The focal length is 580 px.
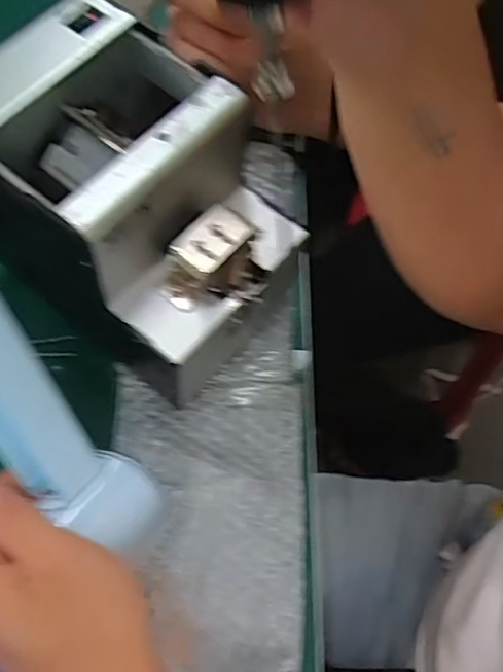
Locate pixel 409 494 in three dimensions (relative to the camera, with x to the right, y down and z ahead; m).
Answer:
(0.149, 0.150, 0.542)

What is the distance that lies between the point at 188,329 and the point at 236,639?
184 mm

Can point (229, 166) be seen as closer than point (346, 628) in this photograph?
Yes

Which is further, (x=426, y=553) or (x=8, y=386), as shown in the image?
(x=426, y=553)

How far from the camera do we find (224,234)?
0.342m

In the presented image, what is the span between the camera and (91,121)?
0.334 metres

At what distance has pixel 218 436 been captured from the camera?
1.263 ft

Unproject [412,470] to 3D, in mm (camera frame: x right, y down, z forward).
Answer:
(312, 263, 1119)

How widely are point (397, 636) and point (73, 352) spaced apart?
1.134ft

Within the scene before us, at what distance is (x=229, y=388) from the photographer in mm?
406

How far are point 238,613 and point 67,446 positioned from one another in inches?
6.21

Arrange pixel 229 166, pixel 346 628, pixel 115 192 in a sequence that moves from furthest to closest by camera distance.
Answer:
pixel 346 628, pixel 229 166, pixel 115 192

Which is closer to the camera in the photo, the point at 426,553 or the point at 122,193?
the point at 122,193

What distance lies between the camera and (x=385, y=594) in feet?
1.564

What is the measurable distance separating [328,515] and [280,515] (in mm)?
177

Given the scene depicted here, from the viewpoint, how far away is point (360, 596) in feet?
1.577

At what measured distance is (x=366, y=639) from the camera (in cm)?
46.4

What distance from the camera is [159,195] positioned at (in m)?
0.315

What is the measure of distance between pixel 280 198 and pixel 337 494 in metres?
0.274

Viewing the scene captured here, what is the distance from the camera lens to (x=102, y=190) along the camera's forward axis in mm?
292

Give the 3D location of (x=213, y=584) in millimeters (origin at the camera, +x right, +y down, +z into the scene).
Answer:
(-23, 152, 340)

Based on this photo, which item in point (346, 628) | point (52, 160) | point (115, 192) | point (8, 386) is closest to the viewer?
point (8, 386)

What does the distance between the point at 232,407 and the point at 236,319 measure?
6.9 cm
